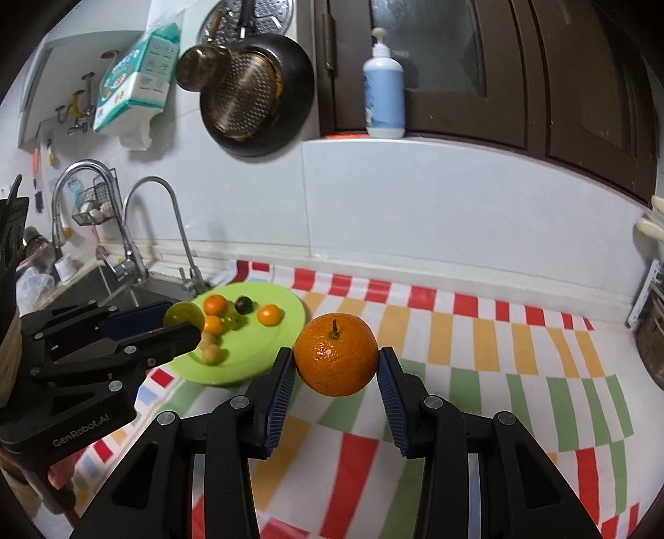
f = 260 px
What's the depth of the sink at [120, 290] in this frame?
The camera is 0.525 m from the sink at [120, 290].
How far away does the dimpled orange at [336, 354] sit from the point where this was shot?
About 0.104 m.
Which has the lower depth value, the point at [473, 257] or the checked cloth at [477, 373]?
The checked cloth at [477, 373] sits closer.
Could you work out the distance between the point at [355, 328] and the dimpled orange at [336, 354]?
~0.015 m
